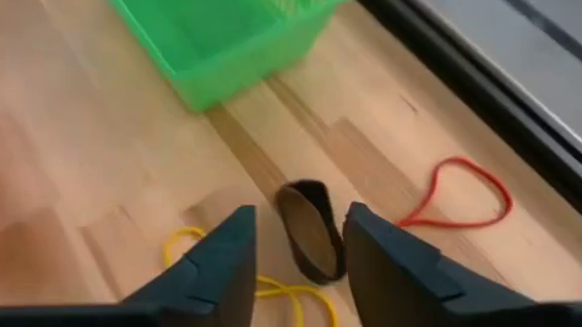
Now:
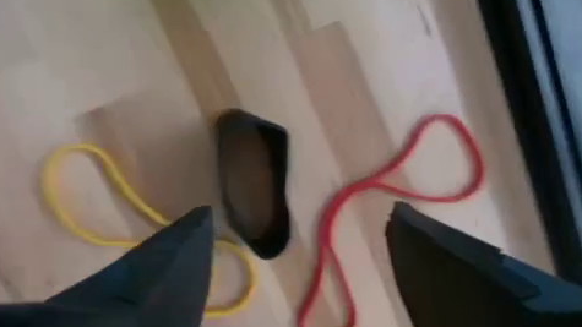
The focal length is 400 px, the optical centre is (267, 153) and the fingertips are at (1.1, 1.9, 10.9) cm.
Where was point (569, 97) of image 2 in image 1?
[546, 118]
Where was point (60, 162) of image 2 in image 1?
[172, 243]
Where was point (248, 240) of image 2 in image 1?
[321, 282]
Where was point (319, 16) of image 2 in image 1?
[329, 117]
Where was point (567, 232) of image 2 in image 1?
out of view
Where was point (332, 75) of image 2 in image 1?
[350, 150]
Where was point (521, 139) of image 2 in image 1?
[528, 161]
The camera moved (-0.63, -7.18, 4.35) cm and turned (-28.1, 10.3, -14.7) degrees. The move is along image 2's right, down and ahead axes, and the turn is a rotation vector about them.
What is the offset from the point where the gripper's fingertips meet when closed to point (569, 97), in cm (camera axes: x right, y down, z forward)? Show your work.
Same point in image 1: (546, 118)
Lens distortion: small
Corrected for the turn = (546, 118) rotated by (28.1, -10.3, 14.7) degrees = (502, -17)
Disparity in y = -17 - 97 = -114 px
Pixels from centre = -17 - 153 = -170 px
Depth = (focal length * move down - pixels from centre * move ahead) / disparity = (400 * (-7.18) - (-170) * 4.35) / (-114) = (-2872 - (-739.5)) / (-114) = -2132.5 / (-114) = 18.7 cm
Right of the camera: about 14.3 cm
Down from the camera: about -2.6 cm
From the fingertips = (right, down, depth) - fingertips = (14.3, -2.6, 18.7) - (1.1, 1.9, 10.9) = (13.2, -4.5, 7.8) cm
Between the fingers? no
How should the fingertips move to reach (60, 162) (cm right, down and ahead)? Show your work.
Same point in image 1: (172, 243)
Lens distortion: small
Corrected for the turn = (172, 243) rotated by (28.1, -10.3, 14.7) degrees = (92, 3)
Disparity in y = 3 - 162 = -159 px
Pixels from centre = 3 - 153 = -150 px
Depth = (focal length * move down - pixels from centre * move ahead) / disparity = (400 * (-7.18) - (-150) * 4.35) / (-159) = (-2872 - (-652.5)) / (-159) = -2219.5 / (-159) = 14.0 cm
Right of the camera = (x - centre x) * depth / focal length = (60 - 267) * 14.0 / 400 = -7.2 cm
Down from the camera = (y - centre y) * depth / focal length = (162 - 153) * 14.0 / 400 = 0.3 cm
From the fingertips = (right, down, depth) - fingertips = (-7.2, 0.3, 14.0) - (1.1, 1.9, 10.9) = (-8.3, -1.6, 3.1) cm
Between the fingers? no
